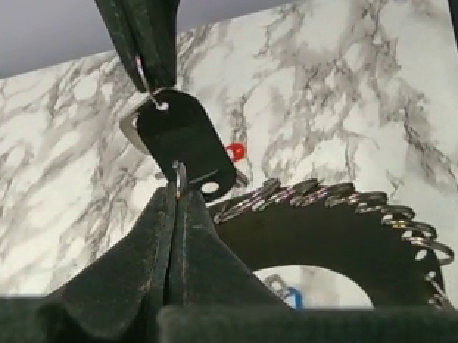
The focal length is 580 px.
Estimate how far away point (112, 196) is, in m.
0.566
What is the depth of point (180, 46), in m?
0.713
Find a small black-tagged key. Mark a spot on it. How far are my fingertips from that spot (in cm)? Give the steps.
Where the fingertips would meet: pixel (179, 206), depth ≈ 14.9 cm
Small black-tagged key: pixel (175, 127), depth ≈ 18.0 cm
Ahead = object depth − fingertip depth = 18.0 − 14.9 = 3.1 cm
Right of the fingertips ≈ -0.2 cm
Down from the fingertips ≈ -2.1 cm
Distance = √(ahead² + right² + down²) = √(3.1² + (-0.2)² + (-2.1)²) = 3.7 cm
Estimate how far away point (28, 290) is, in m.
0.521
